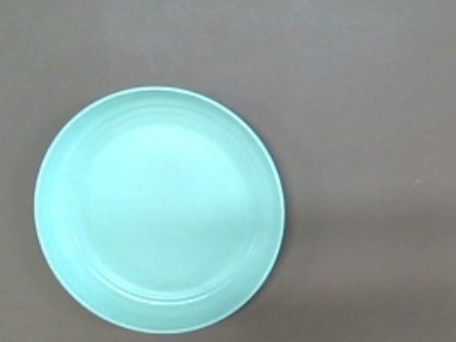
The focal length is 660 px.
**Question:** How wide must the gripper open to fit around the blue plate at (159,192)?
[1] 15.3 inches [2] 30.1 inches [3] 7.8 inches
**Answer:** 3

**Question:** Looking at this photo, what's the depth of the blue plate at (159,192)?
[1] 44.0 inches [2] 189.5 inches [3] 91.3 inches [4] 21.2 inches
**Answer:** 4

